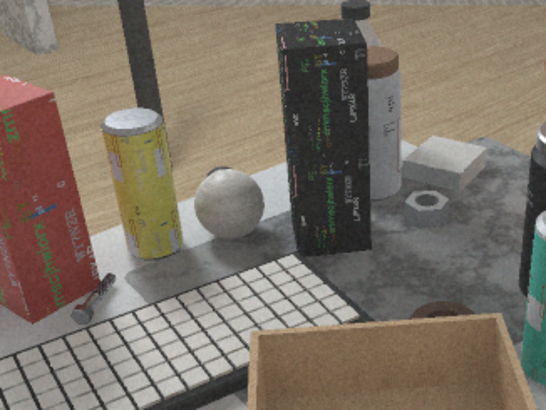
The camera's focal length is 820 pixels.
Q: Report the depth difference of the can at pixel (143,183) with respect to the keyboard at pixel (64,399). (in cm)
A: 14.1
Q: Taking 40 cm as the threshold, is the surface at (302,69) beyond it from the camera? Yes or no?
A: yes
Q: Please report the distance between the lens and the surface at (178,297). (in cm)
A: 70.5
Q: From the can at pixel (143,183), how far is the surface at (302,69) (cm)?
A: 17.7
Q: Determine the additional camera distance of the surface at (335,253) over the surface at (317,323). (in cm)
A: 11.7
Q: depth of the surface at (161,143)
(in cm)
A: 74.3
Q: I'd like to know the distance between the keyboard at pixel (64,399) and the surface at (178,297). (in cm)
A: 13.7
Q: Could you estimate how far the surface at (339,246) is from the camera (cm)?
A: 76.8
